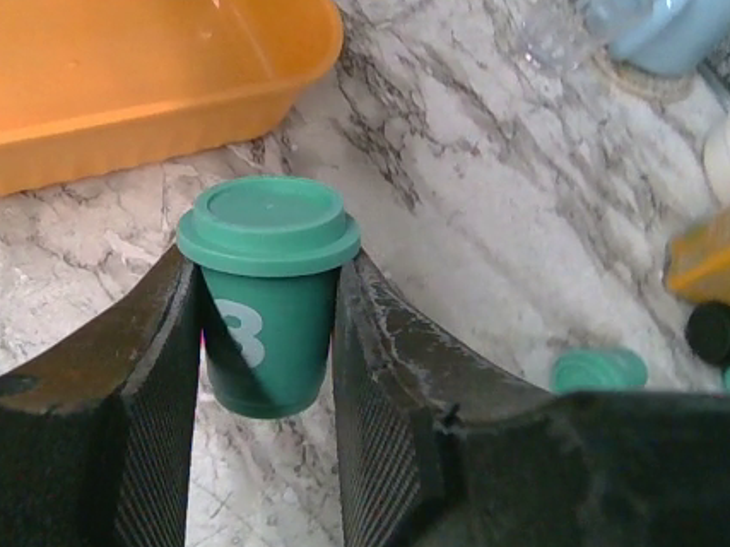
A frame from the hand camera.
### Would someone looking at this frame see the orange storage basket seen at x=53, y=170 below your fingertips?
no

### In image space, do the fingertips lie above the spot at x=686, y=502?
yes

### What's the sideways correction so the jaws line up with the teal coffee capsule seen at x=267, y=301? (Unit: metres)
right 0.004 meters

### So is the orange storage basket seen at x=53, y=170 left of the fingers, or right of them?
left

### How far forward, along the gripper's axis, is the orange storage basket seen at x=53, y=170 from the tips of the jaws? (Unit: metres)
0.111 meters

